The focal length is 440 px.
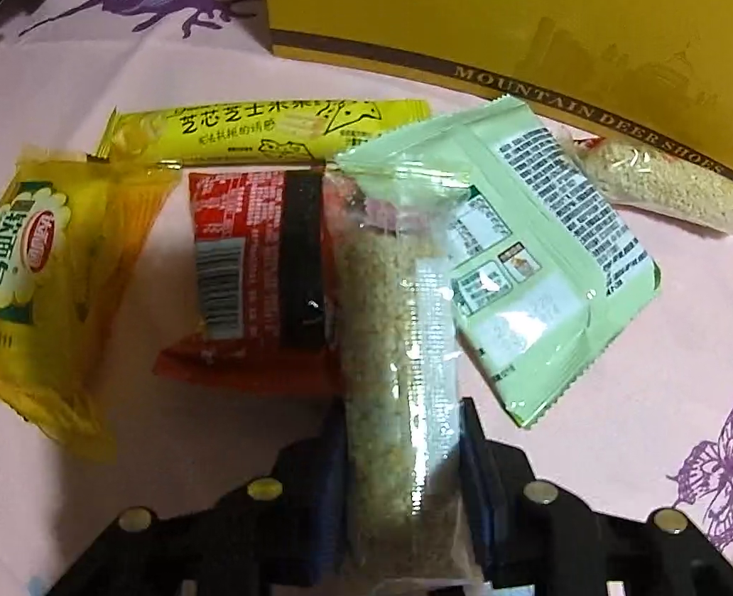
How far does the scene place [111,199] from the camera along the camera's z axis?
13.0cm

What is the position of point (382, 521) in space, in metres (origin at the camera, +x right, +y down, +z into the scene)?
(0.003, 0.052, 0.093)

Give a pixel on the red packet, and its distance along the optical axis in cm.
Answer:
(251, 279), 12.1 cm

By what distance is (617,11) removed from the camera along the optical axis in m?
0.115

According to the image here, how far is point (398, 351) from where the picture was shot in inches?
4.14

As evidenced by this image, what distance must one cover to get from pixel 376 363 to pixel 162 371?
0.069 metres

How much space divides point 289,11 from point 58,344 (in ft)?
0.513

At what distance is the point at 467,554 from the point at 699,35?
191 millimetres

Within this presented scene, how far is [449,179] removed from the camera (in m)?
0.136

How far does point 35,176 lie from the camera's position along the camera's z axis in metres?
0.114

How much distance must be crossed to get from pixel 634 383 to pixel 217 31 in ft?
0.838

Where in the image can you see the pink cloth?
(650, 415)

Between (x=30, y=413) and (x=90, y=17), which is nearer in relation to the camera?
(x=30, y=413)

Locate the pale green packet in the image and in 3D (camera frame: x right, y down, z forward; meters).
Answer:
[543, 266], at (0.055, -0.010, 0.129)

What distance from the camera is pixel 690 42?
112 millimetres

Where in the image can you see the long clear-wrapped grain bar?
[393, 374]

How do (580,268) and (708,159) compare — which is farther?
(708,159)

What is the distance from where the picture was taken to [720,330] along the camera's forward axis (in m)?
0.140

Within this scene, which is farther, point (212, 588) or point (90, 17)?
point (90, 17)

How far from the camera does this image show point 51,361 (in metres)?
0.099

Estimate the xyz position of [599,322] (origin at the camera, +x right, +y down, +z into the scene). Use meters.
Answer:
(0.074, 0.008, 0.126)
